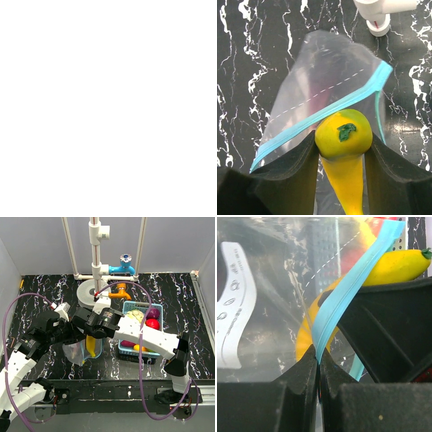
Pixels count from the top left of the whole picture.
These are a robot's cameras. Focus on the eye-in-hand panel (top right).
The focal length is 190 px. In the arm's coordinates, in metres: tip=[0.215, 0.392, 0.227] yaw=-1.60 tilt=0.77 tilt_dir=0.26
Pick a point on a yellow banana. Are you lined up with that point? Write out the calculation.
Yellow banana: at (344, 188)
Going straight down, the gripper lands at: (342, 134)
Error right in the picture ≈ 0.000 m
Error up in the picture ≈ -0.046 m
Picture right, in the arm's axes = (cos(yaw), sin(yaw)) = (cos(-1.60), sin(-1.60)) = (-0.029, -1.000)
Picture up, in the arm's axes = (-sin(yaw), cos(yaw)) = (1.000, -0.029)
Move = error right · picture right + error up · picture up = 0.000 · (-0.029, -1.000) + (-0.046) · (1.000, -0.029) = (-0.046, 0.001) m
Target = tip + move = (0.215, 0.392) + (-0.046, 0.001) = (0.169, 0.393) m
Distance to move = √((-0.046)² + 0.001²) = 0.046 m
Lined up (within 0.02 m)? 0.046 ≥ 0.02, so no
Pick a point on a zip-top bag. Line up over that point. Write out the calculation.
Zip-top bag: at (329, 67)
Going straight down, the gripper lands at: (342, 134)
Error right in the picture ≈ -0.082 m
Error up in the picture ≈ 0.067 m
Picture right, in the arm's axes = (cos(yaw), sin(yaw)) = (cos(-1.60), sin(-1.60)) = (-0.029, -1.000)
Picture up, in the arm's axes = (-sin(yaw), cos(yaw)) = (1.000, -0.029)
Move = error right · picture right + error up · picture up = -0.082 · (-0.029, -1.000) + 0.067 · (1.000, -0.029) = (0.069, 0.080) m
Target = tip + move = (0.215, 0.392) + (0.069, 0.080) = (0.284, 0.472) m
Distance to move = √(0.069² + 0.080²) = 0.106 m
Lined up before moving (within 0.02 m)? 0.106 ≥ 0.02, so no
